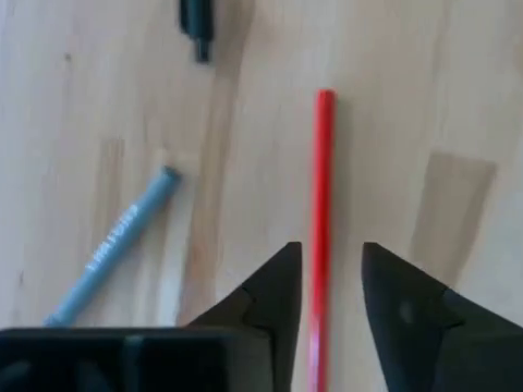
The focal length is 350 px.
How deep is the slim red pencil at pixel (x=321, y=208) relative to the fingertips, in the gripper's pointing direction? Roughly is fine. approx. 4 centimeters
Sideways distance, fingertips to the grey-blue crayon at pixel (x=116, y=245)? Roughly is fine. 8 centimeters left
